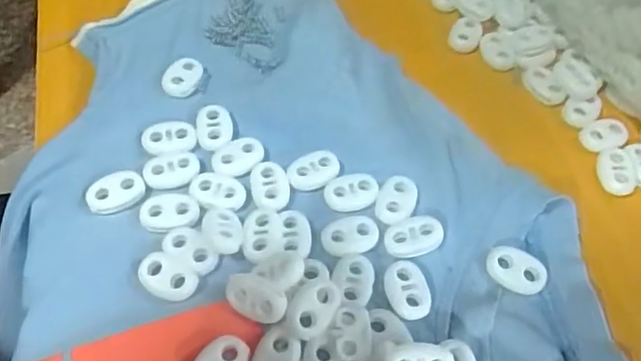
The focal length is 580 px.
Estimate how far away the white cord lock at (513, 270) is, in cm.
21.7
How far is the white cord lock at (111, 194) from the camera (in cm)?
22.8
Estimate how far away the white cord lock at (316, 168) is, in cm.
24.0
